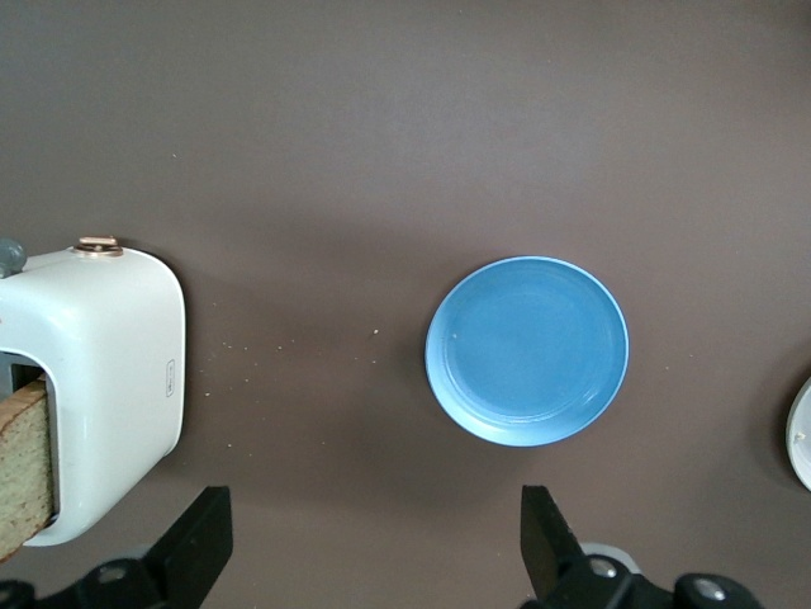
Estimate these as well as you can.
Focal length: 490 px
Question: Within the frame, could more equal-width items be lined up side by side to the right of the white toaster at (91, 311) than to its left?
Answer: yes

Question: If I push the white toaster at (91, 311) from its left side, will it move away from the centre or toward the centre of the photo?
Answer: toward the centre

Question: Suppose a camera move to centre the bread slice at (27, 485) is too large. Which side of centre will the bread slice at (27, 485) end up on, right or left?
Answer: right

